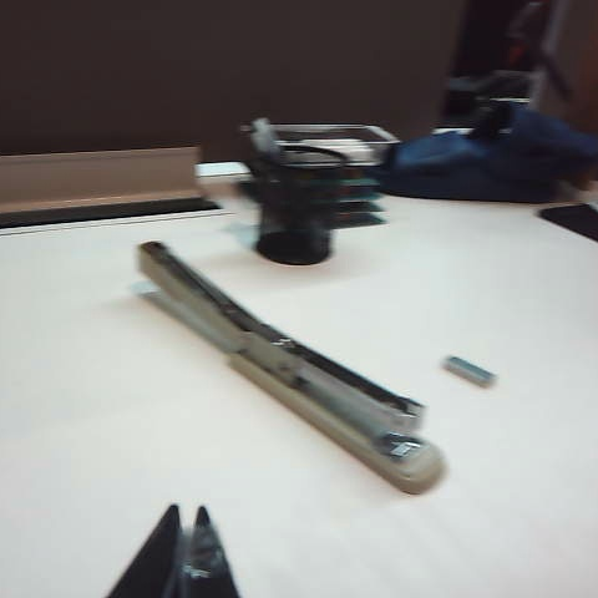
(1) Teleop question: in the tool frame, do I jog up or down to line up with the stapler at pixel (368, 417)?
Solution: Down
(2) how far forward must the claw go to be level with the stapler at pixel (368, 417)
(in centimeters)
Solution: 20.6cm
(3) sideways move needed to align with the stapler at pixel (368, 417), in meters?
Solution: Right 0.085m
